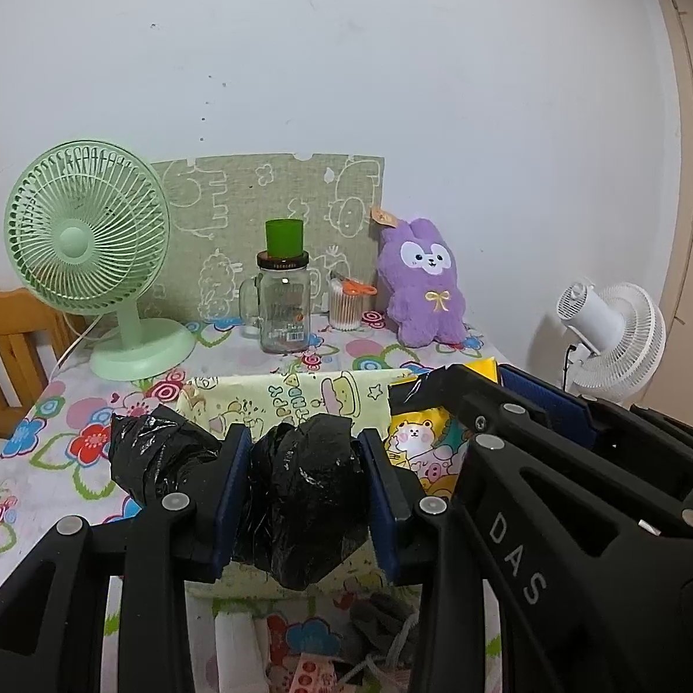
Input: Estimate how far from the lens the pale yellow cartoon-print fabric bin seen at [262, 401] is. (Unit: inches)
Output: 11.7 in
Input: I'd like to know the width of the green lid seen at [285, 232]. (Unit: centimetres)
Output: 4.9 cm
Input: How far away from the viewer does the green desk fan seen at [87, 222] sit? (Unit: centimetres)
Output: 31.8 cm
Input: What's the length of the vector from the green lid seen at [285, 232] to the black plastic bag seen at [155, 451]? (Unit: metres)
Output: 0.393 m
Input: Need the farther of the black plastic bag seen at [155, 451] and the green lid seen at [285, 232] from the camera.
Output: the green lid
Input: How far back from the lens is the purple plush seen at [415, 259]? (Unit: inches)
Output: 21.1 in
